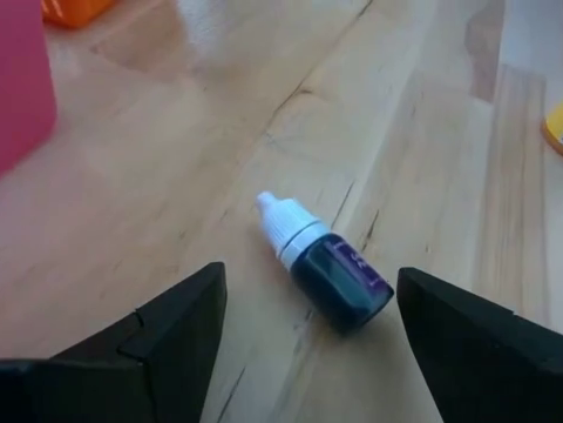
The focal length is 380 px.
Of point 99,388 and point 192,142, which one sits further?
point 192,142

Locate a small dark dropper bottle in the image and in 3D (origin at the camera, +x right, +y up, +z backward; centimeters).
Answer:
[324, 261], at (1.2, -1.4, -10.4)

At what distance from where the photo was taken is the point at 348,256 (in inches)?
4.14

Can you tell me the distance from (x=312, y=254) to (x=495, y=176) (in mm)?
97

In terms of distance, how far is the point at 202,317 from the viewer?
84 mm

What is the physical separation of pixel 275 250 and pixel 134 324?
0.190 feet

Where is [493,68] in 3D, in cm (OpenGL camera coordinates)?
(11.4, 7.7, -20.4)

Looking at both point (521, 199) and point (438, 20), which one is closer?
point (521, 199)

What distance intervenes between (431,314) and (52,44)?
176 millimetres

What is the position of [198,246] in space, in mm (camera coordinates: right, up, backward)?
(-26, -11, -117)

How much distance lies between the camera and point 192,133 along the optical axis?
0.471 ft

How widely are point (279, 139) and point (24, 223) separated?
9.1 centimetres

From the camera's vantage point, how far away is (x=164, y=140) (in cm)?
13.9

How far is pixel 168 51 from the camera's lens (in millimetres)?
170

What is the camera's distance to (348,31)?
20.6cm

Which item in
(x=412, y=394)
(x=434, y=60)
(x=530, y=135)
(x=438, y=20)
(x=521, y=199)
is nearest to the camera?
(x=412, y=394)

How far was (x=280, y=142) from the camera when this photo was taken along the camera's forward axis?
0.149m

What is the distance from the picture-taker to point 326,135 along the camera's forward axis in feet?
0.508
